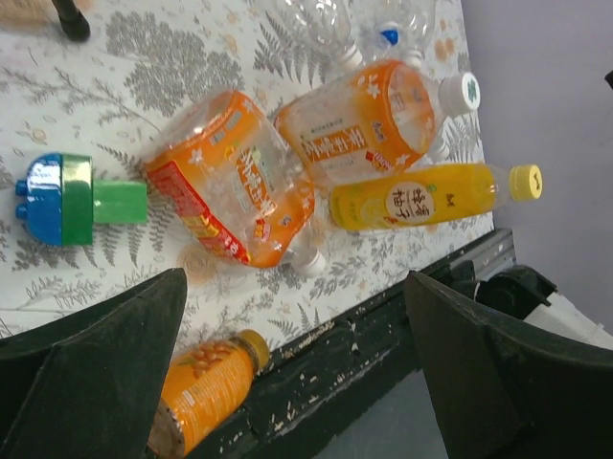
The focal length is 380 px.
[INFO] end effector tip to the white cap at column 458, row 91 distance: 0.21 meters
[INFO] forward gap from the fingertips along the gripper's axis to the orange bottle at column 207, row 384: 0.01 meters
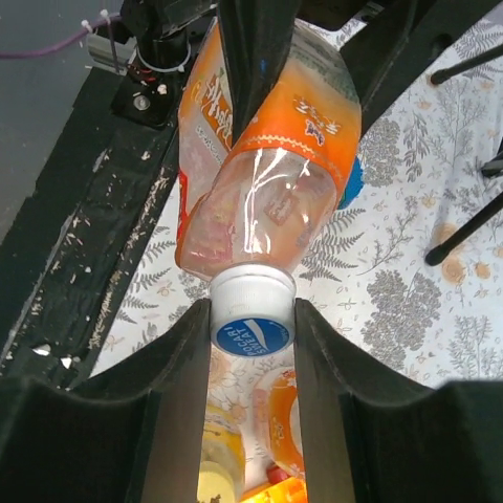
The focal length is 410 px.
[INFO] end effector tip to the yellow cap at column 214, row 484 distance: 0.11 meters
